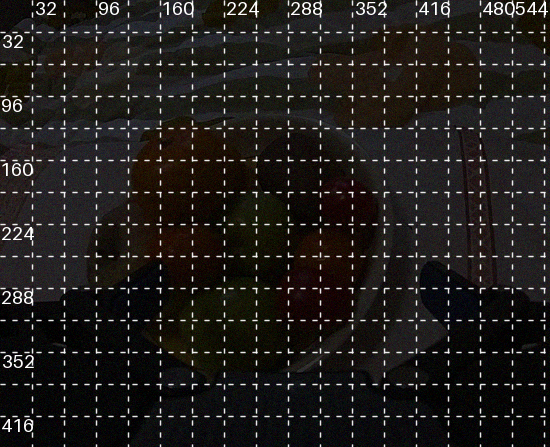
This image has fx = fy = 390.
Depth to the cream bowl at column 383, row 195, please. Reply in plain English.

The z-distance from the camera to the cream bowl at column 383, row 195 is 0.213 m.

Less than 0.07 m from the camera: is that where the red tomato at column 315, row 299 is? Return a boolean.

false

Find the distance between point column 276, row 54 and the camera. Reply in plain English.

The depth of point column 276, row 54 is 0.689 m.

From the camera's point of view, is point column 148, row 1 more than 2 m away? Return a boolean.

false

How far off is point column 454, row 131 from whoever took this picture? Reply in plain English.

In this image, the depth of point column 454, row 131 is roughly 0.274 m.

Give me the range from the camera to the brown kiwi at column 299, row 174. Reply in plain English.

The brown kiwi at column 299, row 174 lies at roughly 0.234 m from the camera.

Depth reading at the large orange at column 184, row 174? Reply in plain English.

In camera coordinates, the large orange at column 184, row 174 has a depth of 0.193 m.

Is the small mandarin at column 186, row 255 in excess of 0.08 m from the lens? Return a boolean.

true

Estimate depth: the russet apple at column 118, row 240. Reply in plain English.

The depth of the russet apple at column 118, row 240 is 0.213 m.

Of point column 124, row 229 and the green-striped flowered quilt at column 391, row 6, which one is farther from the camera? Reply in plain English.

Between the green-striped flowered quilt at column 391, row 6 and point column 124, row 229, the one lying at greater depth is the green-striped flowered quilt at column 391, row 6.

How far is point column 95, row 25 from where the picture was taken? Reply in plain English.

As far as I can tell, point column 95, row 25 is 1.136 m from the camera.

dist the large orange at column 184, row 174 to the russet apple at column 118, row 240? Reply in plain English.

Between the large orange at column 184, row 174 and the russet apple at column 118, row 240, the distance is 0.060 m.

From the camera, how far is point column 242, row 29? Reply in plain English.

The depth at point column 242, row 29 is 0.767 m.

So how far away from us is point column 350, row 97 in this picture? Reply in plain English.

The distance between the lens and point column 350, row 97 is 0.570 m.

